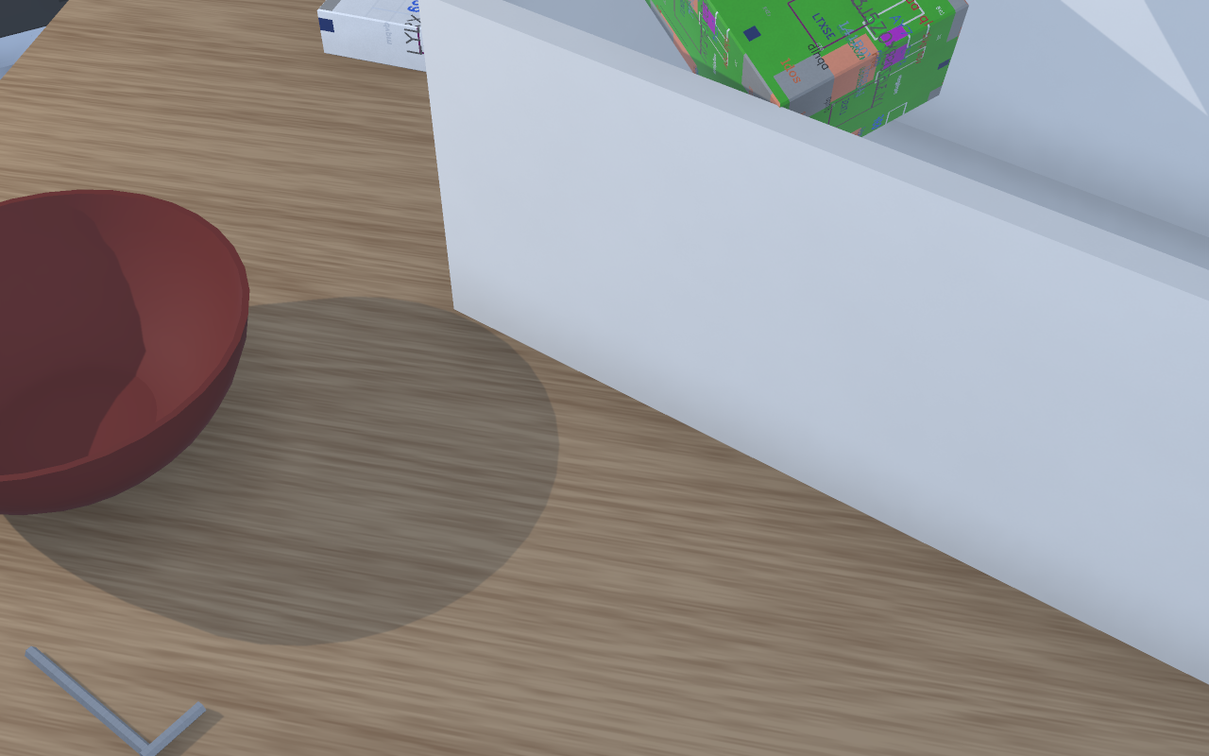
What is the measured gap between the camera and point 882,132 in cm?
80.0

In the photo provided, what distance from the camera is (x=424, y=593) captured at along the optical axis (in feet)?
1.961

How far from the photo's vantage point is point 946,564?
604 millimetres

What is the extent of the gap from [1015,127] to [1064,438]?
28.1 cm

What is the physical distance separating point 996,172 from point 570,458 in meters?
0.288

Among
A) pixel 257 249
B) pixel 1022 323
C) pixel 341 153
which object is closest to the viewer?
pixel 1022 323

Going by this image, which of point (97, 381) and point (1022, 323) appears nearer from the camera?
point (1022, 323)

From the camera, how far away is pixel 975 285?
1.684 ft

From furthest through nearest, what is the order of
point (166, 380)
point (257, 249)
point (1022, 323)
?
point (257, 249)
point (166, 380)
point (1022, 323)

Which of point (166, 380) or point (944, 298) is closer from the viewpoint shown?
point (944, 298)

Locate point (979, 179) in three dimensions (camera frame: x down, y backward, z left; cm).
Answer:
(-10.2, -77.2, -19.2)

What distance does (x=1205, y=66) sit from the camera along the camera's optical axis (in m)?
0.685

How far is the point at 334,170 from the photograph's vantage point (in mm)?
789

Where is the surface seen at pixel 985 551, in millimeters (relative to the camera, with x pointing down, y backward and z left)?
(68, -593, -150)

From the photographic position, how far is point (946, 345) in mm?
538

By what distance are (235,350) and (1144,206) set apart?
0.446m

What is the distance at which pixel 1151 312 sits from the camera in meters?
0.477

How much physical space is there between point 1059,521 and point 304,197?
414 mm

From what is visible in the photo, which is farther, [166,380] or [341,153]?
[341,153]

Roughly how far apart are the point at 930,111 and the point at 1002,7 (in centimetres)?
7.7

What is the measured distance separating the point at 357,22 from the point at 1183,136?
43.9 centimetres

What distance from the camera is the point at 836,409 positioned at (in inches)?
23.40

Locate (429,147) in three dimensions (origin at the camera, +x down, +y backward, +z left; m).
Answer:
(-0.122, -0.801, 0.093)
